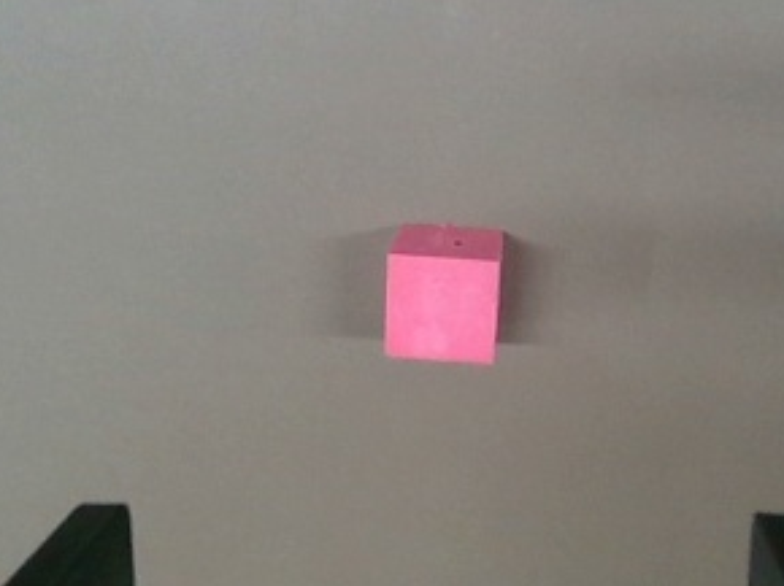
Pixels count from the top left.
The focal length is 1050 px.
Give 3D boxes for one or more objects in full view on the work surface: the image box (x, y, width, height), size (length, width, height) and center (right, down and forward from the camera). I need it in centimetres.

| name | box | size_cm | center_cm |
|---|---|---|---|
| pink cube | [384, 224, 122, 141] | [6.6, 6.1, 5.7] | [3.2, -0.4, 59.6] |

